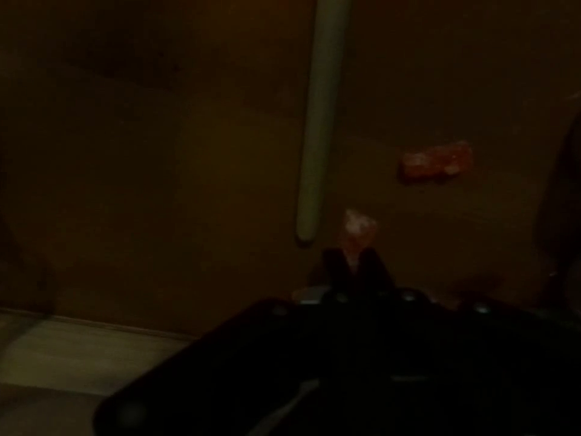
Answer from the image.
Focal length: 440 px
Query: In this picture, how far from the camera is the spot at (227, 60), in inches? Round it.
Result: The depth is 7 in.
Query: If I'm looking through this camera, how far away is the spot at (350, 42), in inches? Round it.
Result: Estimated at 7 in.
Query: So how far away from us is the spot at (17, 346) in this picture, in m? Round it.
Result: I'd say 0.24 m.
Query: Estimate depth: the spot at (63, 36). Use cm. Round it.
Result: 17 cm, roughly.
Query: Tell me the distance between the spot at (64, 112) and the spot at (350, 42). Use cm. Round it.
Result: Just about 12 cm.
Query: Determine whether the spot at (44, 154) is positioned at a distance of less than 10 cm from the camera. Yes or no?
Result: no
